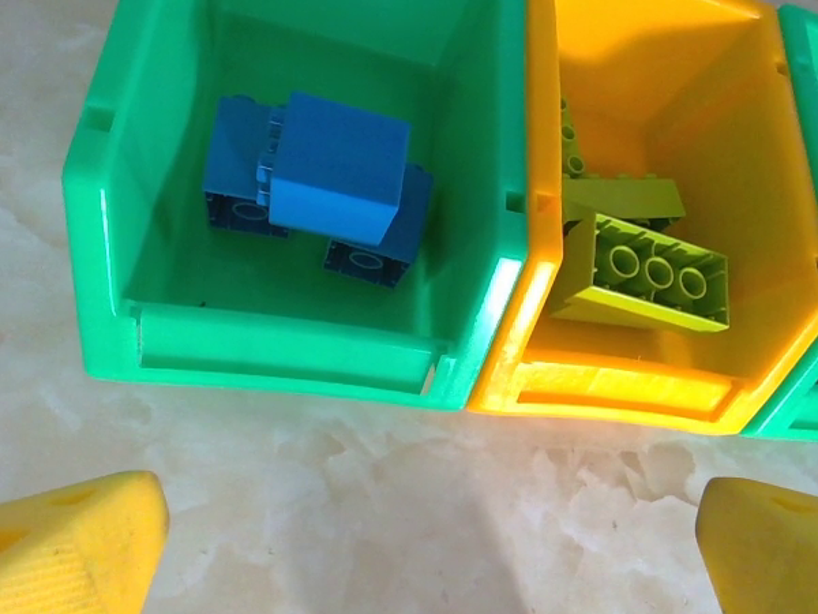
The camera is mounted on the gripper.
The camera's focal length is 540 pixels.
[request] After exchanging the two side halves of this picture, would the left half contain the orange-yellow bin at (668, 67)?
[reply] Yes
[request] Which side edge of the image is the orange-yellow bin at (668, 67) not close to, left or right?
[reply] Left
